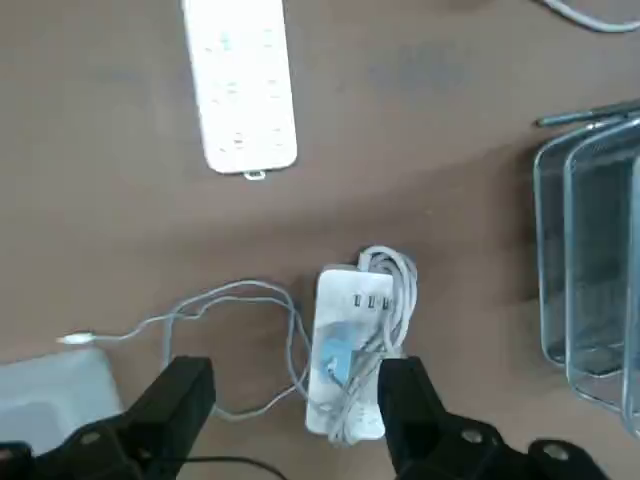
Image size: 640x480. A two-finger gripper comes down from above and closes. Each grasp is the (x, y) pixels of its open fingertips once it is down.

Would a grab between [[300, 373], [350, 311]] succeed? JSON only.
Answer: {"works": false, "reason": "slips"}

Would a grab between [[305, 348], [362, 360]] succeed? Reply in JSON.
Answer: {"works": true}

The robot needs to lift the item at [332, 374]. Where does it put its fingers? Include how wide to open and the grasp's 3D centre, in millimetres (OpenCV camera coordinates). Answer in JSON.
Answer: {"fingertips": [[313, 348], [355, 357]], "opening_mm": 42, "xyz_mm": [11, 102, 360]}

